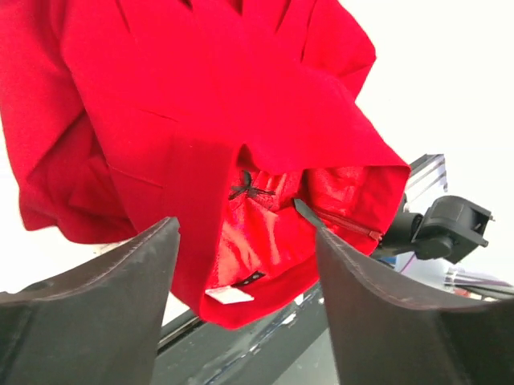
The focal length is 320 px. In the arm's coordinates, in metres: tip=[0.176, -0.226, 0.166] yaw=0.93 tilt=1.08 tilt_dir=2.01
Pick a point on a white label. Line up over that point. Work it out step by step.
White label: pixel (229, 295)
Going straight down, the gripper lands at: (207, 231)
Gap right in the image: about 0.045 m
Gap up in the image: about -0.055 m
Image right, in the arm's axes = (cos(yaw), sin(yaw)) = (cos(0.93), sin(0.93)) = (0.598, 0.802)
Image up, in the arm's axes = (-sin(yaw), cos(yaw)) = (-0.802, 0.598)
Move = gap right * image right + gap up * image up = 0.045 * (0.598, 0.802) + (-0.055) * (-0.802, 0.598) = (0.071, 0.003) m
Goal = tip + move = (0.176, -0.226) + (0.071, 0.003) = (0.247, -0.223) m
Length of the move = sqrt(0.071^2 + 0.003^2) = 0.071 m
Lined up before the move (within 0.02 m)? 0.071 >= 0.02, so no
